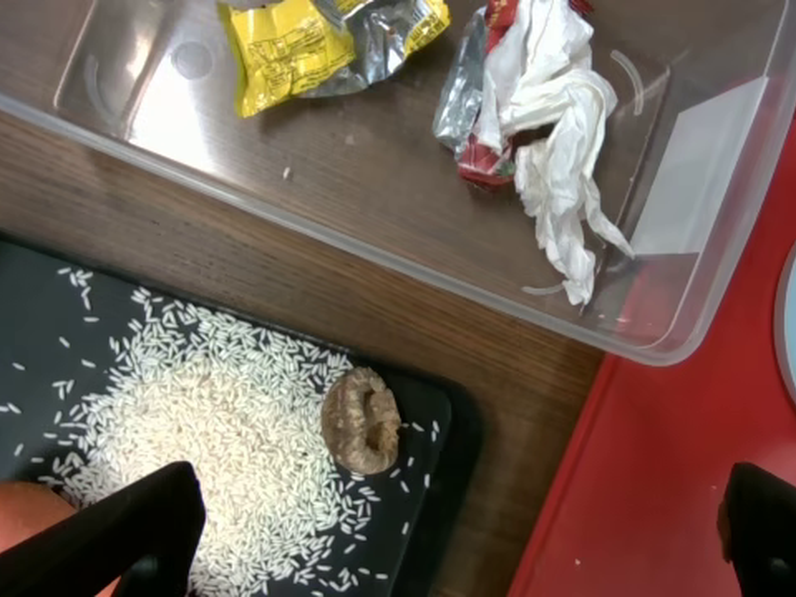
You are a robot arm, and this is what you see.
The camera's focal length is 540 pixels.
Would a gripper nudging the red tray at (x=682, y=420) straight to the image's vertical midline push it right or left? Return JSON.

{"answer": "left"}

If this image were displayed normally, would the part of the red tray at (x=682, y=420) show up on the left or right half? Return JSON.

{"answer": "right"}

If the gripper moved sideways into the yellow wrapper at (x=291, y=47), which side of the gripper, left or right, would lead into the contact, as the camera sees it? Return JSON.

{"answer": "left"}

